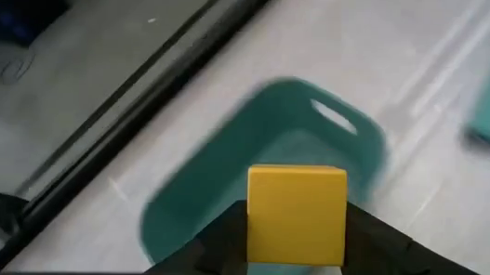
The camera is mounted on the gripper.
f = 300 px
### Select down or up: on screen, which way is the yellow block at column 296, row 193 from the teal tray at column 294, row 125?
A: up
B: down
B

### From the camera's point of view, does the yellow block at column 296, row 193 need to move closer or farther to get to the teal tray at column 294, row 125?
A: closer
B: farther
B

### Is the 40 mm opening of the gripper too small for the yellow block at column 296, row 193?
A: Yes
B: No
B

